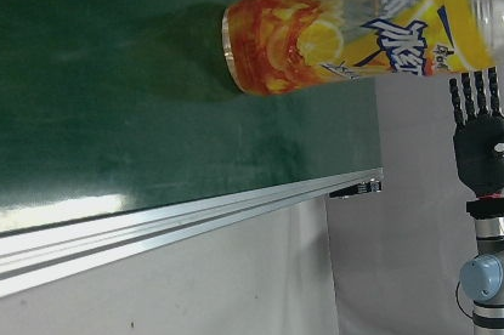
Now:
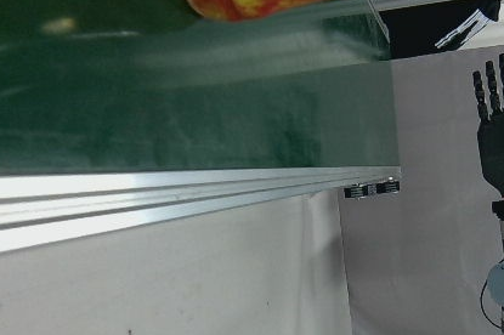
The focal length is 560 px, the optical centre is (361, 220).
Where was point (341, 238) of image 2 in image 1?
[327, 234]
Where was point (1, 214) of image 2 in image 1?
[68, 249]
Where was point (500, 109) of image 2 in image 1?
[475, 115]
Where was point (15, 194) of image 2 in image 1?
[77, 236]
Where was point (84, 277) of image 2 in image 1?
[93, 276]
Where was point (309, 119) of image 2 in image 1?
[289, 141]
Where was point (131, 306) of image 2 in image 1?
[133, 301]
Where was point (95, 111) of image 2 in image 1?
[125, 169]
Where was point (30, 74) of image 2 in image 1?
[85, 152]
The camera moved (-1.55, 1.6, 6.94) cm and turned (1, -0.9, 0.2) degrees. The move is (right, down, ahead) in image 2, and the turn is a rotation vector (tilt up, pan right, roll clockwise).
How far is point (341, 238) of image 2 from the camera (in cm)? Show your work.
Same point in image 1: (327, 234)
Lens distortion: small
Without the rotation = (327, 234) rotated by (-1, 0.9, -0.2) degrees = (336, 244)
Disparity in y = 244 - 238 = 6 px, too small to triangulate
Depth by eye ≈ 146.4 cm
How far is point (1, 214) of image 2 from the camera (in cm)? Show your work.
Same point in image 1: (68, 249)
Lens distortion: small
Without the rotation = (68, 249) rotated by (-1, 0.9, -0.2) degrees = (79, 260)
Disparity in x = 79 - 1 = 78 px
Pixels from centre = 79 - 361 = -282 px
Depth = (focal length · move right - pixels from centre · move ahead) / disparity = (560 · (-1.55) - (-282) · 6.94) / 78 = (-868 - (-1957.08)) / 78 = 1089.08 / 78 = 14.0 cm
